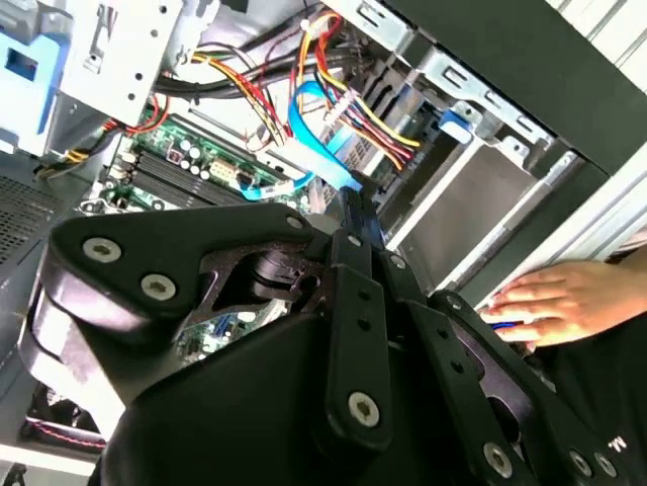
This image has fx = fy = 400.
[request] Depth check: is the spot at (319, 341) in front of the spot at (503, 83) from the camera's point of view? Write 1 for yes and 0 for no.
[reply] 1
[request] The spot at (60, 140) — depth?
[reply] 203 mm.
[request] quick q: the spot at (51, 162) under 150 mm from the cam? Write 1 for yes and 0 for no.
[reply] 0
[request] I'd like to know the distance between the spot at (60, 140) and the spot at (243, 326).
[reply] 304 mm.
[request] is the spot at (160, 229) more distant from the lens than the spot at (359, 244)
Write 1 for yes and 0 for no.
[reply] 0
